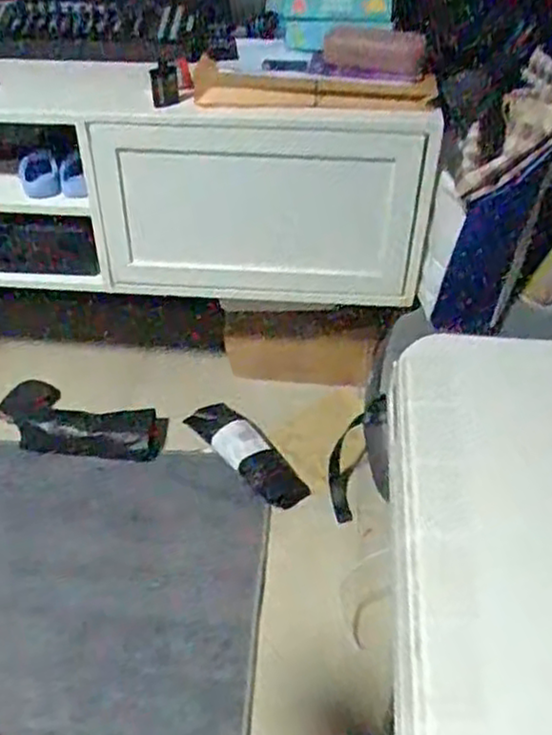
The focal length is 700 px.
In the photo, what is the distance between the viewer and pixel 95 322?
1640 mm

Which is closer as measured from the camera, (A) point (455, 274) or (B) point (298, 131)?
(B) point (298, 131)

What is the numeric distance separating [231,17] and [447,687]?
4.151 ft

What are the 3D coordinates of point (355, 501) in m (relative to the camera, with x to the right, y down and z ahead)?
(0.149, 0.253, 1.322)

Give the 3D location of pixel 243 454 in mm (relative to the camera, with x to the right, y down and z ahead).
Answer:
(-65, 173, 1397)

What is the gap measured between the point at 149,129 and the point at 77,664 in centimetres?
87.5

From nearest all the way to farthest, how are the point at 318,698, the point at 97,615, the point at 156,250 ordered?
1. the point at 318,698
2. the point at 97,615
3. the point at 156,250

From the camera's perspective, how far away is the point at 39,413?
1463 millimetres

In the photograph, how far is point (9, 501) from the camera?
4.327 feet

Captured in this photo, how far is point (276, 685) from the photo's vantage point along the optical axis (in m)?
1.07

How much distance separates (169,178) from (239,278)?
0.23 m

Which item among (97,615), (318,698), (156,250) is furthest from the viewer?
(156,250)

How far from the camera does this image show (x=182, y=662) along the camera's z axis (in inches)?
43.26

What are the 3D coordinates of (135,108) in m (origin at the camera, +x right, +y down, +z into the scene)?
(-0.224, -0.415, 1.131)

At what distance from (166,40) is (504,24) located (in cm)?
63.2

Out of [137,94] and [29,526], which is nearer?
[137,94]

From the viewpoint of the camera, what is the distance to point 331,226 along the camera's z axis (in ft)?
4.13

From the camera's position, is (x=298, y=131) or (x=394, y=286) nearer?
(x=298, y=131)

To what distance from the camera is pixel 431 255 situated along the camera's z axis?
1247 mm

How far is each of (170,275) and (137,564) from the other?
53.3 centimetres

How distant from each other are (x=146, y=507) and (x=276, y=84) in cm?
77.2

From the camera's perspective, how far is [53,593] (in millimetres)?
1199

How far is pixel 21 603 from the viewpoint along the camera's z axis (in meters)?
1.19
